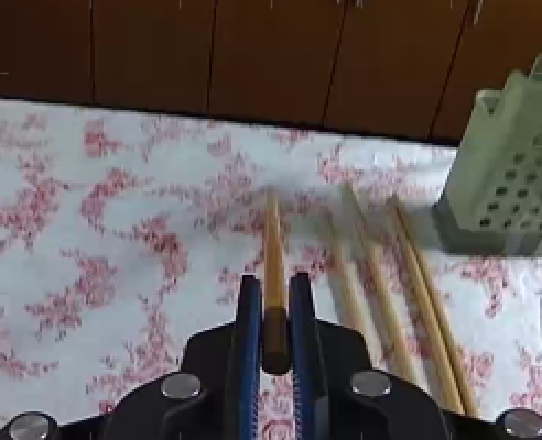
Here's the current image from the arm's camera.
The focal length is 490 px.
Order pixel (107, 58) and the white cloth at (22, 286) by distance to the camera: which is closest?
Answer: That would be the white cloth at (22, 286).
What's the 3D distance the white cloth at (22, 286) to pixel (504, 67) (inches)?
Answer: About 61.7 inches apart.
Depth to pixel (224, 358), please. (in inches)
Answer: Close to 3.7 inches.
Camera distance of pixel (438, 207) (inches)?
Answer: Maybe 14.3 inches.
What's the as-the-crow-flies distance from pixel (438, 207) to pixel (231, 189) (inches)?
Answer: About 6.2 inches apart.
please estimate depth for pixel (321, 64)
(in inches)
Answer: Roughly 56.3 inches.
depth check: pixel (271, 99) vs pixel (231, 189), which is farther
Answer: Pixel (271, 99) is further.
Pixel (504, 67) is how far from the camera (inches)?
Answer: Estimated at 56.0 inches.
